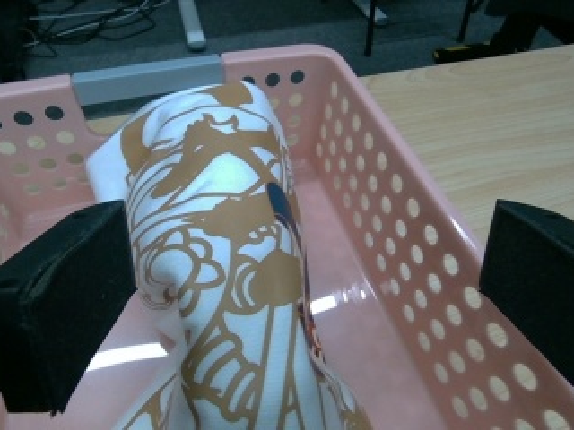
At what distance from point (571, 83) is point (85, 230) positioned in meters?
0.44

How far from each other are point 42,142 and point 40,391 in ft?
0.61

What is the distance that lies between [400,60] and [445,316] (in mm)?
1505

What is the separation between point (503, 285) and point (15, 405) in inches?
3.89

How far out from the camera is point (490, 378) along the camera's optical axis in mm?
149

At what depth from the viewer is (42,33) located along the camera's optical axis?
4.886ft

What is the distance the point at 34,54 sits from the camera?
1396 millimetres

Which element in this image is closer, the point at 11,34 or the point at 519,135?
the point at 519,135

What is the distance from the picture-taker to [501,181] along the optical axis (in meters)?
0.28

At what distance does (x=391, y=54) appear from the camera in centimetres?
150.4

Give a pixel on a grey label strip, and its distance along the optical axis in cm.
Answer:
[144,79], 20.3 cm

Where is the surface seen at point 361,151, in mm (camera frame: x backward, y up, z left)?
(-209, 34, -40)

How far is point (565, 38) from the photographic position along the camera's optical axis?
1233 millimetres

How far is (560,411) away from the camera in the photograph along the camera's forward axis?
0.402 ft

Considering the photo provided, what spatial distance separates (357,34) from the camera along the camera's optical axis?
1.58m

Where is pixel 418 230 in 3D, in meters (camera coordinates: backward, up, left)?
(-0.174, -0.007, -0.058)

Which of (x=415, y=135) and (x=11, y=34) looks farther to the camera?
(x=11, y=34)

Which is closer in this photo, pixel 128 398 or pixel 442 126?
pixel 128 398
